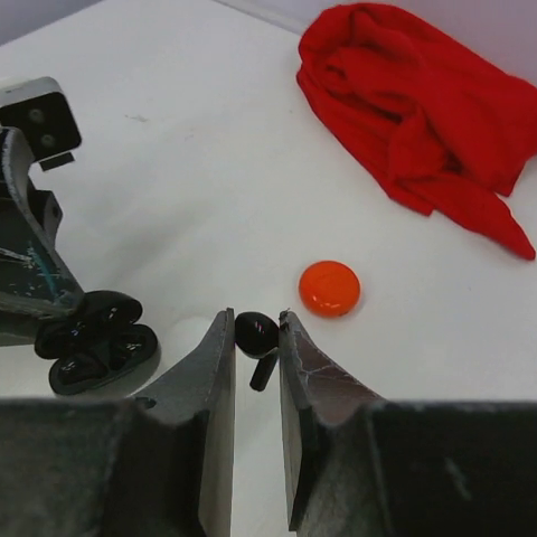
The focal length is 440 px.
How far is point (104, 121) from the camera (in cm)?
48.8
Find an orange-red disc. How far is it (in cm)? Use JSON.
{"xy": [328, 285], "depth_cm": 34.2}
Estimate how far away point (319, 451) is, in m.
0.049
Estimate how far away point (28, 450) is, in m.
0.031
